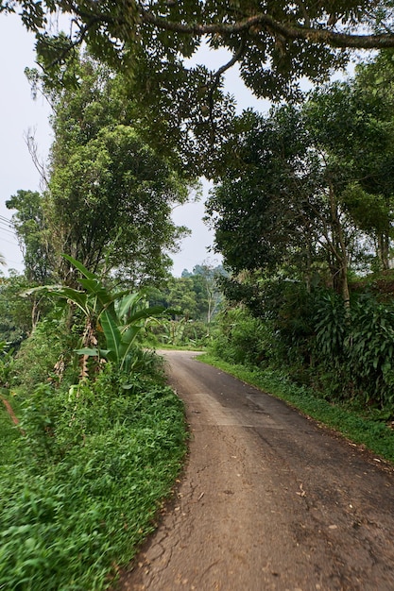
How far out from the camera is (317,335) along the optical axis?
23.6 ft

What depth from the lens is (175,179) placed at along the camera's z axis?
38.4ft

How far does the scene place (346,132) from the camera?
22.7 ft

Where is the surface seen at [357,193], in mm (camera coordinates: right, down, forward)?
(4201, -2681, 7875)

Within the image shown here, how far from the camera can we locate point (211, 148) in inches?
291

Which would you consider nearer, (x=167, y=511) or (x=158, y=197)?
(x=167, y=511)

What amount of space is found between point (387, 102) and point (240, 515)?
9626mm

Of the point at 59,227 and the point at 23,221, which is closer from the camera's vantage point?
the point at 59,227

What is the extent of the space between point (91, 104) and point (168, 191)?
394 centimetres

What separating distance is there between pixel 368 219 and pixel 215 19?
20.2 feet

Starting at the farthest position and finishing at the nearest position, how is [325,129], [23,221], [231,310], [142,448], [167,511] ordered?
[23,221], [231,310], [325,129], [142,448], [167,511]

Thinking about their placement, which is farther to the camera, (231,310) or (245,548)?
(231,310)

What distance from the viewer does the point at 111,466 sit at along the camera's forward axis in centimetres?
294

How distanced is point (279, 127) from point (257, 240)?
2.82 m

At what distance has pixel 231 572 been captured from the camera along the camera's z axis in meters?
2.09

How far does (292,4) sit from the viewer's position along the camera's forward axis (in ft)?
16.8

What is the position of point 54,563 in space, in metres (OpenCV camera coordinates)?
(-0.86, 1.62, 1.82)

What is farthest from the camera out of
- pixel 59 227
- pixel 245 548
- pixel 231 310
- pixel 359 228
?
pixel 231 310

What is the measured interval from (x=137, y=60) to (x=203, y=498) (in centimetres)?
693

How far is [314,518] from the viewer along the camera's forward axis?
273 cm

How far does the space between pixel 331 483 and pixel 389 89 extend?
36.1ft

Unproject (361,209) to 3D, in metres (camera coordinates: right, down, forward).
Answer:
(4.45, -2.34, 8.16)

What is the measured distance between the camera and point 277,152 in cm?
763
